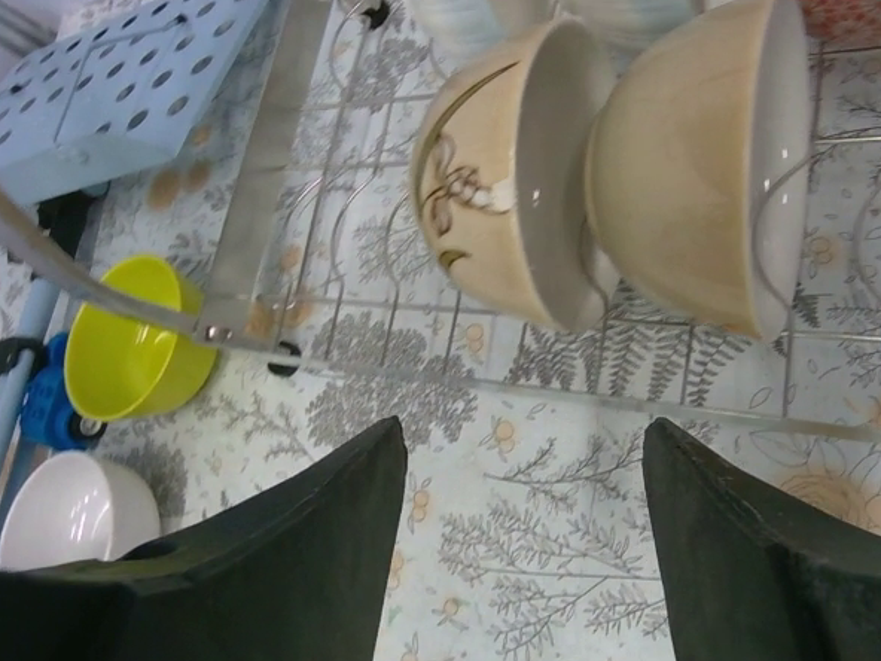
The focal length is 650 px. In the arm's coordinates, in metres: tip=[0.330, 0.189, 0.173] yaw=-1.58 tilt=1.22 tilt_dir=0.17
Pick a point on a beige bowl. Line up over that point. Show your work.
Beige bowl: at (503, 131)
Going straight down, the gripper lands at: (684, 492)
Offset right in the picture ≈ -0.016 m
Offset up in the picture ≈ 0.100 m
Picture right, in the arm's axes = (cos(yaw), sin(yaw)) = (cos(-1.58), sin(-1.58)) = (-0.009, -1.000)
Picture up, in the arm's axes = (-sin(yaw), cos(yaw)) = (1.000, -0.009)
Move = offset right × picture right + offset up × picture up = -0.016 × (-0.009, -1.000) + 0.100 × (1.000, -0.009) = (0.100, 0.015) m
New position = tip + move = (0.330, 0.189) + (0.100, 0.015) = (0.430, 0.204) m
Distance to move = √(0.100² + 0.015²) = 0.101 m
Lined up before the move (within 0.02 m)? 0.101 ≥ 0.02, so no
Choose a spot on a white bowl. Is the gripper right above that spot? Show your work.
White bowl: at (84, 517)
Going straight down, the gripper lands at: (684, 492)
Offset right in the picture ≈ -0.400 m
Offset up in the picture ≈ -0.004 m
Picture right, in the arm's axes = (cos(yaw), sin(yaw)) = (cos(-1.58), sin(-1.58)) = (-0.009, -1.000)
Picture up, in the arm's axes = (-sin(yaw), cos(yaw)) = (1.000, -0.009)
Move = offset right × picture right + offset up × picture up = -0.400 × (-0.009, -1.000) + (-0.004) × (1.000, -0.009) = (0.000, 0.400) m
New position = tip + move = (0.330, 0.189) + (0.000, 0.400) = (0.330, 0.589) m
Distance to move = √(0.000² + 0.400²) = 0.400 m
Lined up (within 0.02 m)? 0.400 ≥ 0.02, so no
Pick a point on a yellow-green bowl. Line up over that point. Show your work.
Yellow-green bowl: at (136, 368)
Going straight down, the gripper lands at: (684, 492)
Offset right in the picture ≈ -0.378 m
Offset up in the picture ≈ 0.100 m
Picture right, in the arm's axes = (cos(yaw), sin(yaw)) = (cos(-1.58), sin(-1.58)) = (-0.009, -1.000)
Picture up, in the arm's axes = (-sin(yaw), cos(yaw)) = (1.000, -0.009)
Move = offset right × picture right + offset up × picture up = -0.378 × (-0.009, -1.000) + 0.100 × (1.000, -0.009) = (0.103, 0.377) m
New position = tip + move = (0.330, 0.189) + (0.103, 0.377) = (0.433, 0.566) m
Distance to move = √(0.103² + 0.377²) = 0.391 m
Lined up before the move (within 0.02 m)? 0.391 ≥ 0.02, so no
